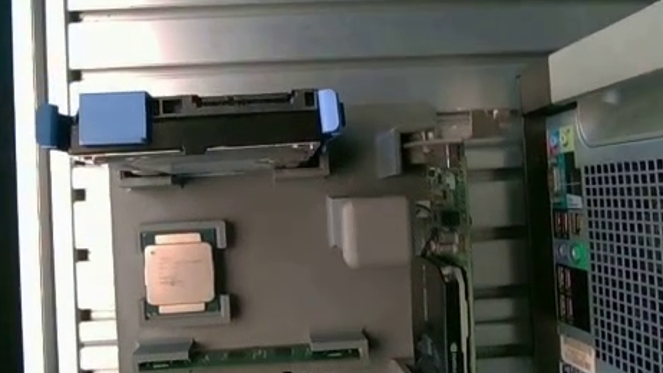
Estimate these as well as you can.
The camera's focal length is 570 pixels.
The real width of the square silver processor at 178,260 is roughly 4.2 cm.
